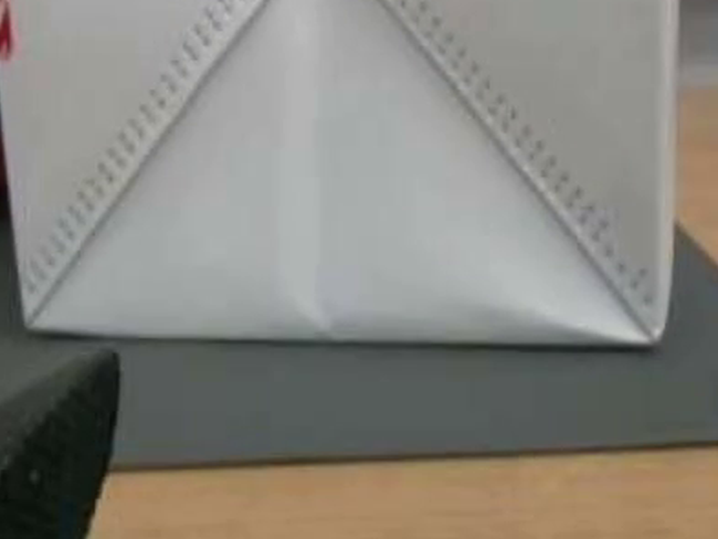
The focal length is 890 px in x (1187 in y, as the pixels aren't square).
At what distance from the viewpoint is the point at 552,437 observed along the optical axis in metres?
0.183

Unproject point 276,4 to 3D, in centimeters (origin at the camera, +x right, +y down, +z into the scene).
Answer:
(-2.1, -5.3, 24.3)

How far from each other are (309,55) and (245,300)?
0.179 feet

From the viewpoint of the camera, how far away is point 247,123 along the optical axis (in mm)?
250

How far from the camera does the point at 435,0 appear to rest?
0.759 ft

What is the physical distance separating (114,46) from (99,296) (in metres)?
0.055

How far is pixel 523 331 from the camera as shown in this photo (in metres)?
0.236

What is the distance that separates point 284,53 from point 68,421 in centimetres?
15.6

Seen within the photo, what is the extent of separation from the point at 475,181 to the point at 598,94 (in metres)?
0.036

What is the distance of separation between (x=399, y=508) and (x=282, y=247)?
10.2 centimetres

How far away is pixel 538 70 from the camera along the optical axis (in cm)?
22.7

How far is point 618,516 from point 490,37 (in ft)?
0.354

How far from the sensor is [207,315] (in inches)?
10.20

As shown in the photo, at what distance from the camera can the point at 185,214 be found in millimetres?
258

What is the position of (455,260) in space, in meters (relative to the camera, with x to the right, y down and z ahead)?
(0.026, -0.001, 0.239)

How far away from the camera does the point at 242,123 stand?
250 millimetres

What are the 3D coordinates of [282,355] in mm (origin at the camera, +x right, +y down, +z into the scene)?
(-20, 18, 242)

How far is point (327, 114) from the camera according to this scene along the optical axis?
24.4cm
